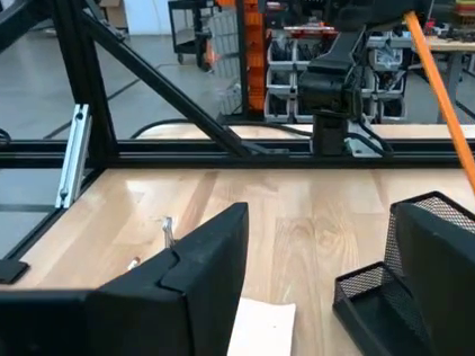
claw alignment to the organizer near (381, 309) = 74 mm right and 187 mm down
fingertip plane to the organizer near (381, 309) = 159 mm
